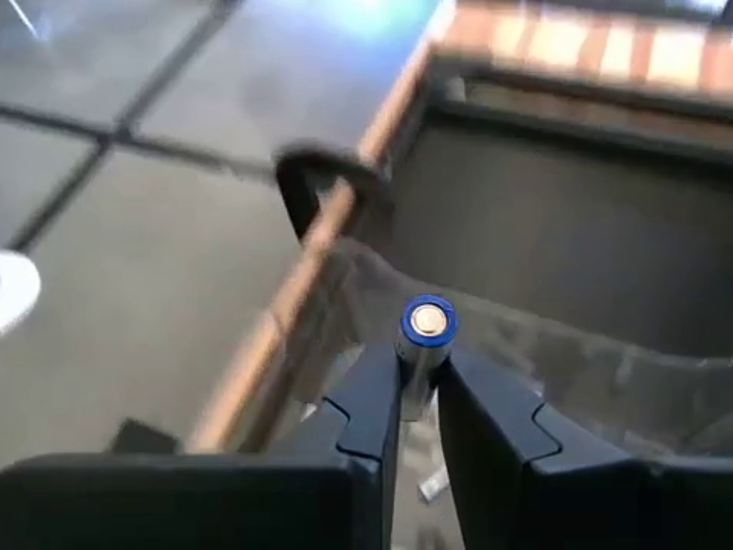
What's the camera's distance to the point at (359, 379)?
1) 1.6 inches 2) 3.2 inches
2)
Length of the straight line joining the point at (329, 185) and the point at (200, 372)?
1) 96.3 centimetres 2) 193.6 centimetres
1)
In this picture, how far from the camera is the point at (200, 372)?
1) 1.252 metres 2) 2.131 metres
1)
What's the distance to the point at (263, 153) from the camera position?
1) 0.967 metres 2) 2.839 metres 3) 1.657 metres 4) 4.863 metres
3)
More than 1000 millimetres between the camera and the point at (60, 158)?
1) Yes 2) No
1)
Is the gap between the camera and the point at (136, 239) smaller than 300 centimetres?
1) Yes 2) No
1)
